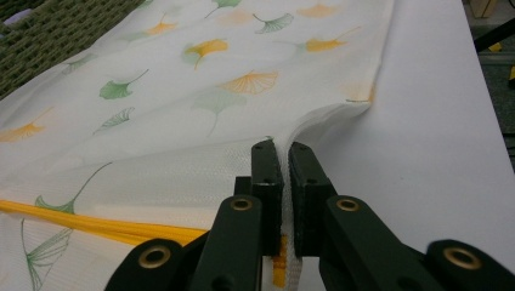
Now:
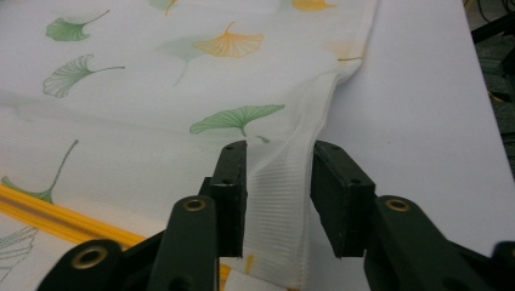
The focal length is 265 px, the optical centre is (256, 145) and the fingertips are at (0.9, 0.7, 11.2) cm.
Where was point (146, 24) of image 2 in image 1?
[178, 78]
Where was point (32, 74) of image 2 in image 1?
[86, 128]
